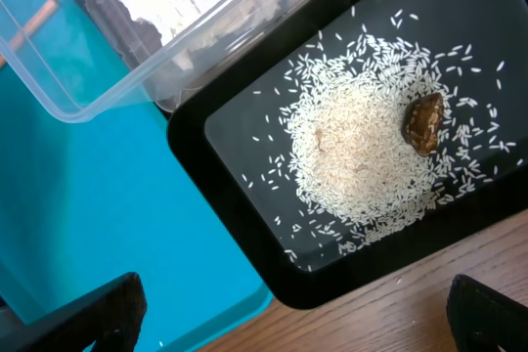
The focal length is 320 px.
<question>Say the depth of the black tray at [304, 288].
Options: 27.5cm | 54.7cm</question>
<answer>27.5cm</answer>
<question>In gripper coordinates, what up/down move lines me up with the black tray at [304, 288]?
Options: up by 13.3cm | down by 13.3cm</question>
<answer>down by 13.3cm</answer>
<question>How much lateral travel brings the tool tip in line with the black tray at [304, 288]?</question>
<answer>right by 0.8cm</answer>
